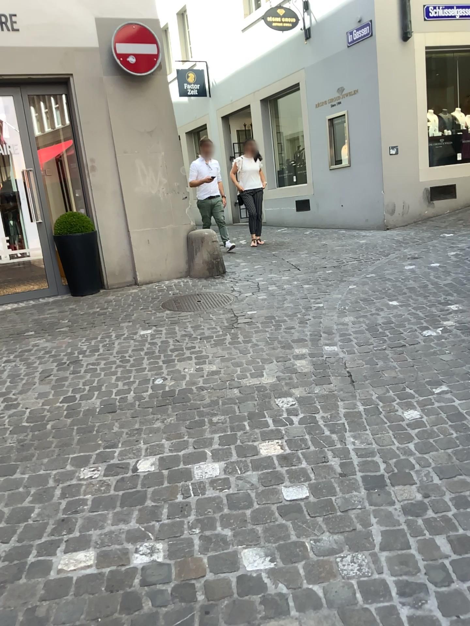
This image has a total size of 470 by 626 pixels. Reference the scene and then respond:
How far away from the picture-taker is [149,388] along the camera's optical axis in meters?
3.14

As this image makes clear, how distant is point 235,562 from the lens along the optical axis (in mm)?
1733

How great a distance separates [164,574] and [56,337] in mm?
2919

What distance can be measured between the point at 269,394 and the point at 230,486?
86 centimetres

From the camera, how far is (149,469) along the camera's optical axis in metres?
2.31

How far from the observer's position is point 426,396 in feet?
8.93

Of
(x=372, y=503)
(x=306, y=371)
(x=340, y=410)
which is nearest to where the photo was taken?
(x=372, y=503)

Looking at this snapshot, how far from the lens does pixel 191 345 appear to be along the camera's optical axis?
150 inches

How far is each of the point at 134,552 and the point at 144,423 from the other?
958mm

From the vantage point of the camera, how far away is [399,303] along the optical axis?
425 centimetres

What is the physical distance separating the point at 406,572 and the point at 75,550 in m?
1.13

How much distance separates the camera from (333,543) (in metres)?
1.78

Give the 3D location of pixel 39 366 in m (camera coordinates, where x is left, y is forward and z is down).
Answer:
(1.38, 3.65, 0.39)

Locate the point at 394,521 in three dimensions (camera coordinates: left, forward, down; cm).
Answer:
(-56, 185, 75)

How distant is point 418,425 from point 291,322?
1750 millimetres

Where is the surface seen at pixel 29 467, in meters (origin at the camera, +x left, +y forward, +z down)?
(0.96, 2.42, 0.72)

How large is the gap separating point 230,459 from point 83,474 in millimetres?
656

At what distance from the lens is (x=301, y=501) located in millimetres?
2010

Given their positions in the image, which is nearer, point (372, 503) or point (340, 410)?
point (372, 503)

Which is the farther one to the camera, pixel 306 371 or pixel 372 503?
pixel 306 371

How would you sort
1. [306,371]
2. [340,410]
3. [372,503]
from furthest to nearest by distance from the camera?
[306,371] → [340,410] → [372,503]

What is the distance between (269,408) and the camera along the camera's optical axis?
2.77 metres

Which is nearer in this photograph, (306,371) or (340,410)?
(340,410)
